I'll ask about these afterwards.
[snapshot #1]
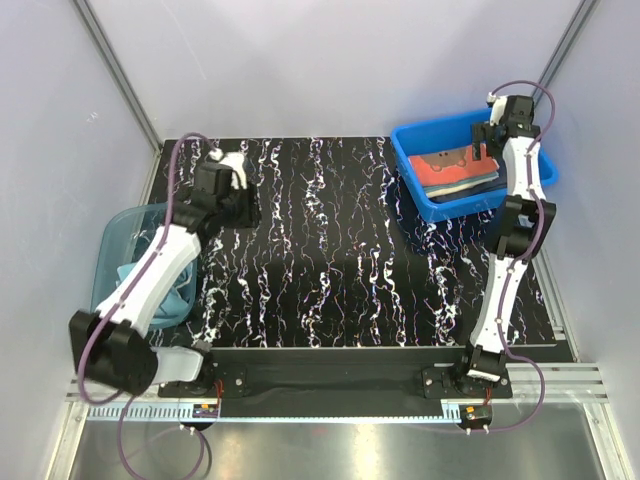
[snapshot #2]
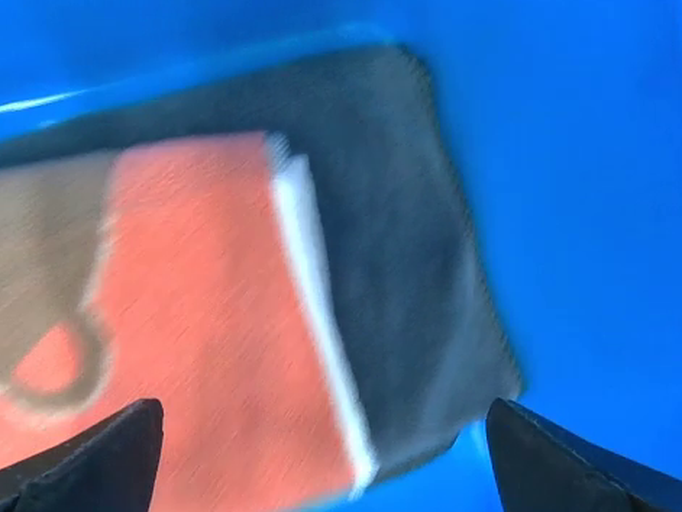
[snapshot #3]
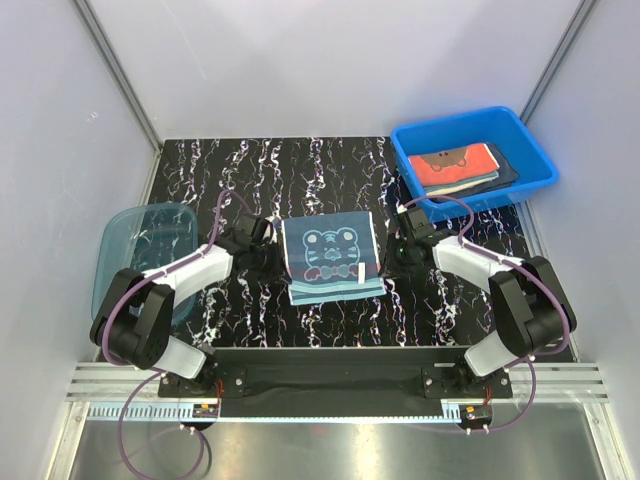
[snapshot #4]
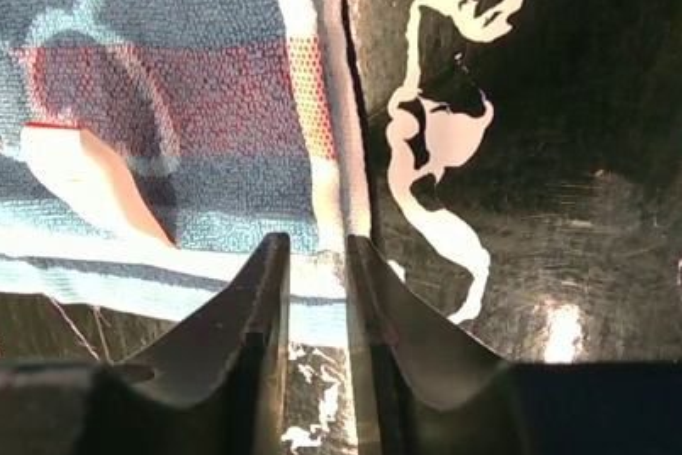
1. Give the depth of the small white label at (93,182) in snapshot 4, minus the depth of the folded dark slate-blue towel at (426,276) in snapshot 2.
-6.6 cm
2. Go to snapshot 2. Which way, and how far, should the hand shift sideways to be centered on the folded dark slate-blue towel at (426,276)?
right by 4.1 cm
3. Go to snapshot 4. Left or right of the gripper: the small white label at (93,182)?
left
